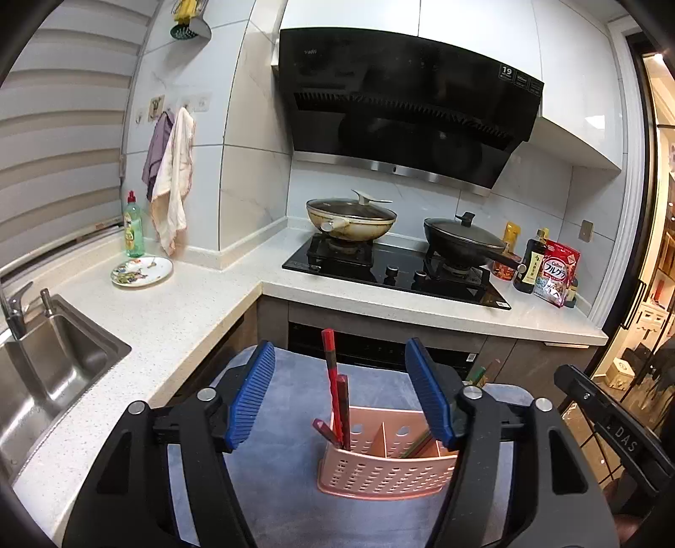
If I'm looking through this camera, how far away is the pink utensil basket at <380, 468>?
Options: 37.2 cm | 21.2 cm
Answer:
21.2 cm
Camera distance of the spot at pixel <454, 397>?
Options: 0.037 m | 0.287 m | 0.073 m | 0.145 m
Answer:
0.073 m
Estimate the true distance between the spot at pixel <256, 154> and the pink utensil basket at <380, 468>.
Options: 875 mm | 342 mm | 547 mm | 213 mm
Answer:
875 mm
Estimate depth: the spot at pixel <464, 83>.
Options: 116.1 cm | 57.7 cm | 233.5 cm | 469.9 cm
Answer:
57.7 cm
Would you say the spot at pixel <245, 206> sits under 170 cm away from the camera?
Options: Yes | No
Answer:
Yes
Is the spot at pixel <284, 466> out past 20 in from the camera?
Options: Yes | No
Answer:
No
